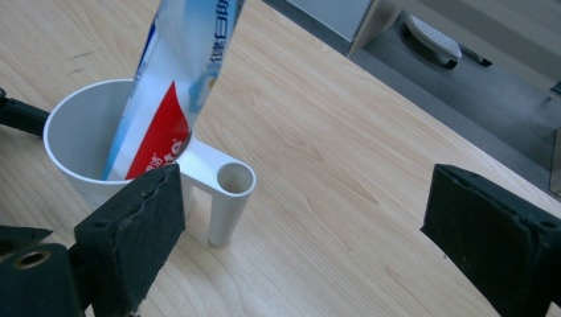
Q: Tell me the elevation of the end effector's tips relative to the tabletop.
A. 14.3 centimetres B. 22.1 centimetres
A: A. 14.3 centimetres
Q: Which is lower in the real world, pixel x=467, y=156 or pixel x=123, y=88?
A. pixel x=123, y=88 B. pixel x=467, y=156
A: B. pixel x=467, y=156
